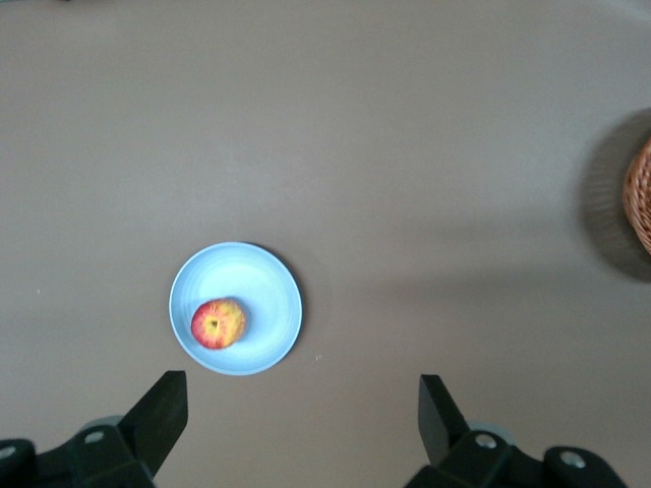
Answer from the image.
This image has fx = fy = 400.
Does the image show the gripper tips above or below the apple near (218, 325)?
The gripper tips appear below the apple near (218, 325) in the image.
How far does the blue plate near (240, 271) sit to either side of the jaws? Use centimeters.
Measured left/right from the fingertips, the blue plate near (240, 271) sits 12.3 cm to the left.
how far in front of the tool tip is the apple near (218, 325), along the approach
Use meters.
Measured along the approach axis, the fingertips are short of the apple near (218, 325) by 0.372 m.
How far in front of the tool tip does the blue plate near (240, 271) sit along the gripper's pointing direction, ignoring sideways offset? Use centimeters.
Along the gripper's pointing direction, the blue plate near (240, 271) lies ahead of the fingertips by 42.9 cm.
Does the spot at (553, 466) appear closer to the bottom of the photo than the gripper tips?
Yes.
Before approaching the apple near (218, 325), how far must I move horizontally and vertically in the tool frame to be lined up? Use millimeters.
To center the apple near (218, 325) on the tool axis, the gripper moves 142 mm to the left and 77 mm down.
